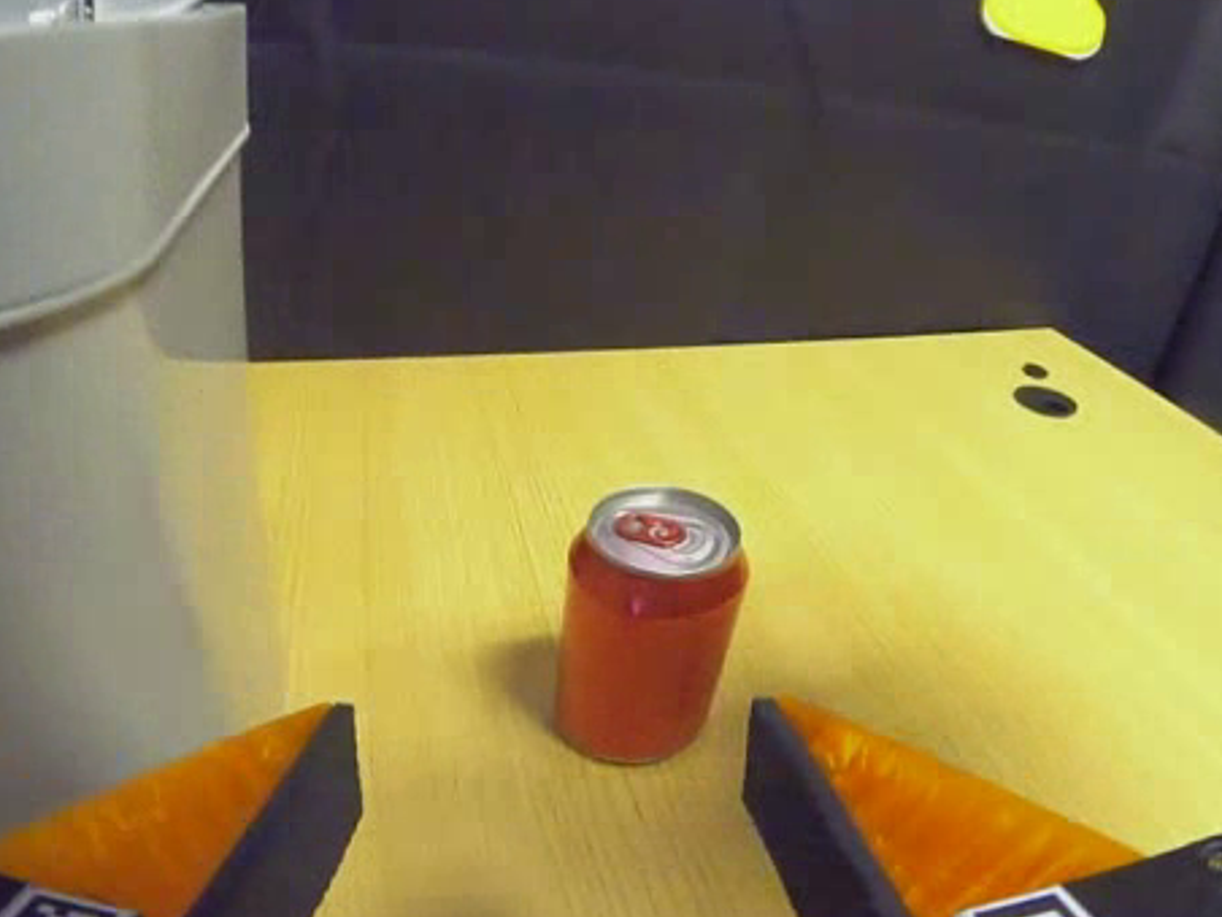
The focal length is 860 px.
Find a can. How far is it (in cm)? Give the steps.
Pixel: (663, 572)
Edge pixels: (562, 616), (732, 634)
Apparent size = √((732 - 562)² + (634 - 616)²) = 171 px
True size ≈ 6.0 cm
Depth = focal length × true size / apparent size = 860 × 6.0 / 171 = 30.2 cm
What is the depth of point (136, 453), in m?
0.146
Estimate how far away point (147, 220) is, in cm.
13.5
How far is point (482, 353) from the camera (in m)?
0.636
